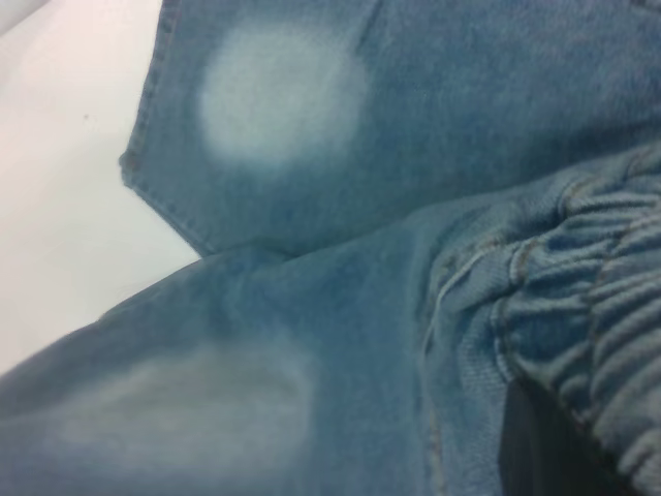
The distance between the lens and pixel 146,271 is 0.512 m.
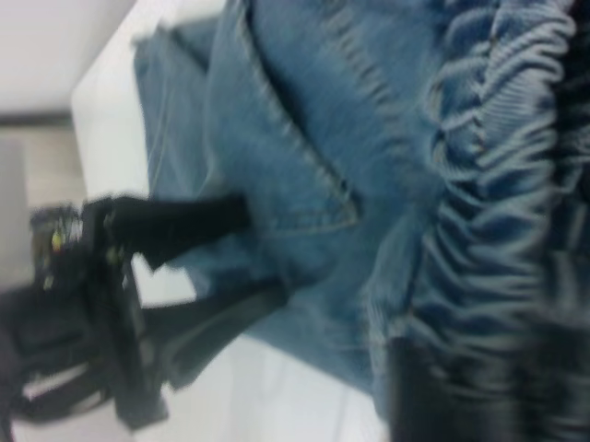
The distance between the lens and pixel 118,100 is 0.625 m.
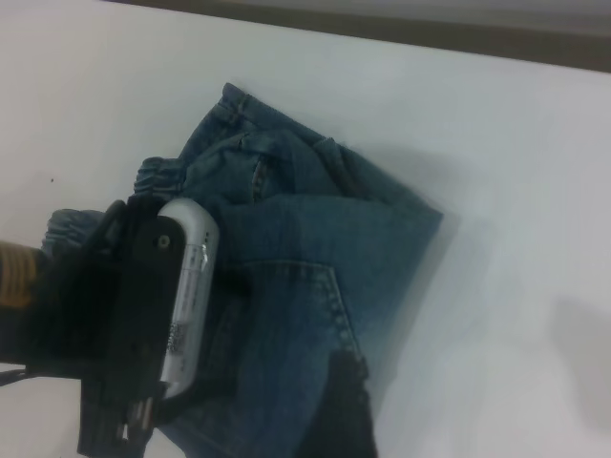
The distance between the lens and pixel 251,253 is 0.365 m.
